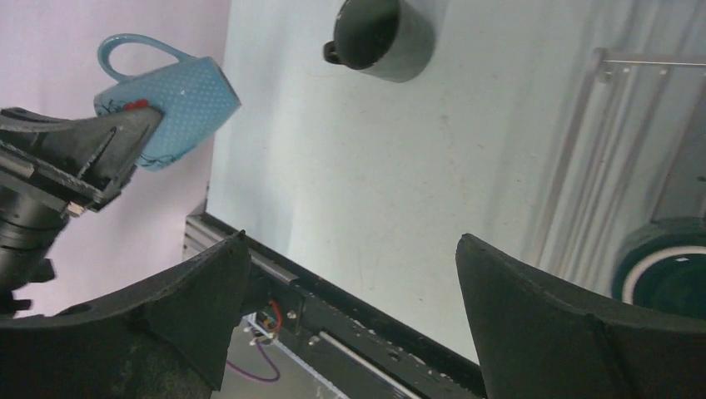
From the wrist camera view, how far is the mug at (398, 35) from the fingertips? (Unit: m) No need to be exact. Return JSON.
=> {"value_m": 0.28}
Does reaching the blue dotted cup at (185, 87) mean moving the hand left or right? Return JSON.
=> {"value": "left"}
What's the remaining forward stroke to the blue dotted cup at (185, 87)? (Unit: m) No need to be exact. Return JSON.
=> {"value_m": 0.19}
